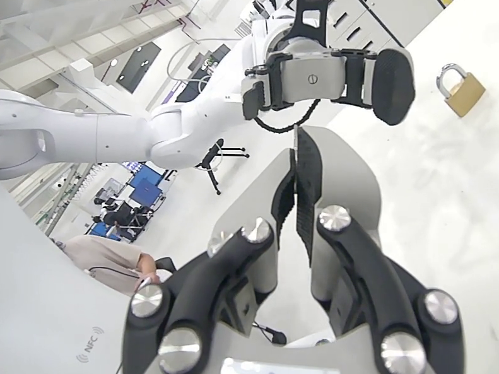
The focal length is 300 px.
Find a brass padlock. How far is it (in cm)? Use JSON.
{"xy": [465, 94], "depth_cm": 35.7}
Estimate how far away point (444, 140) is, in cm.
36.7
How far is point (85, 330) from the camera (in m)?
0.330
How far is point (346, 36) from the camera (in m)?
1.902
